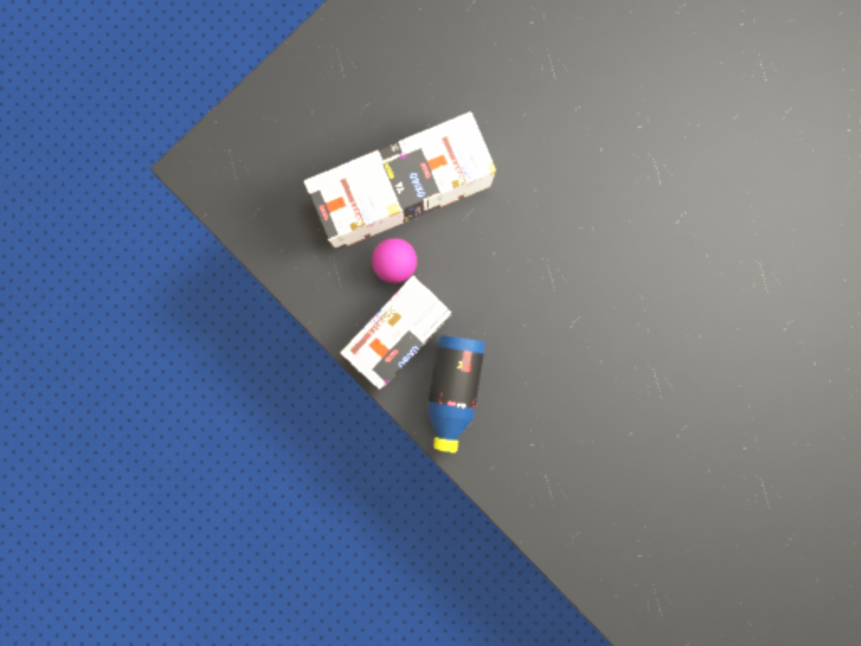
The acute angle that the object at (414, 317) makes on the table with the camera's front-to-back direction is 39°.
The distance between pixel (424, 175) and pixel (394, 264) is 11.9 cm.
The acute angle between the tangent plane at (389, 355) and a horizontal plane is 0°.
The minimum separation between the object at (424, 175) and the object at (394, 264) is 1.8 cm.
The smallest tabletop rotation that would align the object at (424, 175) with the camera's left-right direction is 23°.
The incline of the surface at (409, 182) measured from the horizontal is 0°.
